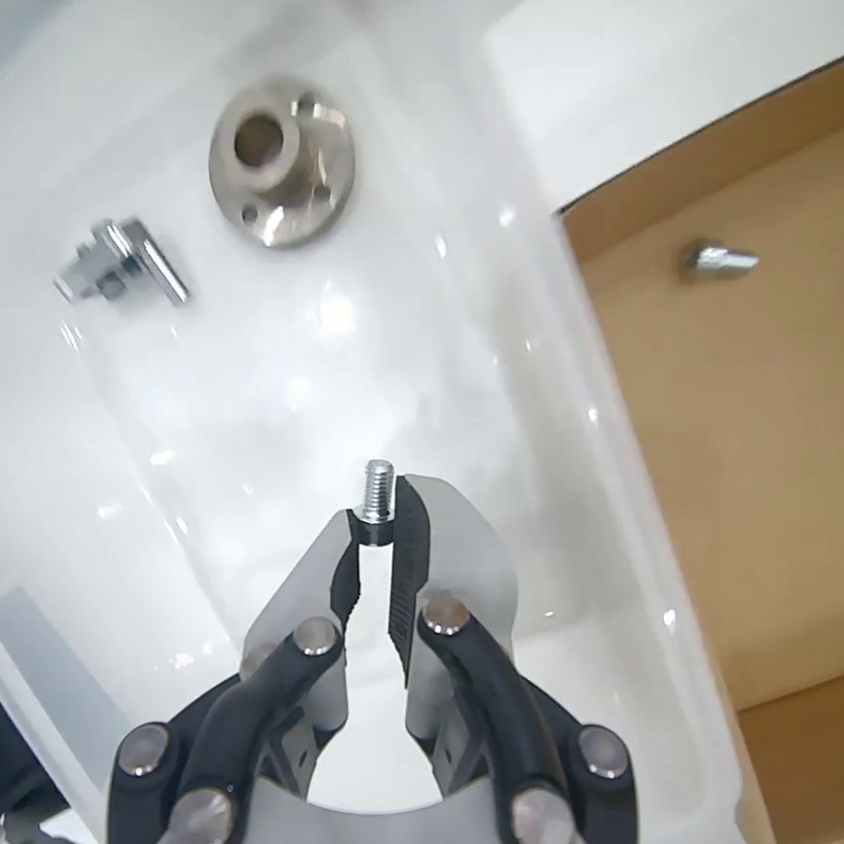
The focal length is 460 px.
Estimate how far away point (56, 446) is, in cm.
23.0
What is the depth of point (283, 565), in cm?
22.1
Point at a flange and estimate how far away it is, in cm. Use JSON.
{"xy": [284, 172], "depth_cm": 16.0}
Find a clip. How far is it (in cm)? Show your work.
Pixel: (118, 268)
Edges: (122, 293), (124, 220)
Size in pixels = sqrt((124 - 122)^2 + (293 - 220)^2) = 73 px
Physical size ≈ 3.1 cm
Depth = focal length * physical size / size in pixels = 460 * 3.1 / 73 = 19.5 cm
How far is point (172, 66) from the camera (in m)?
0.17
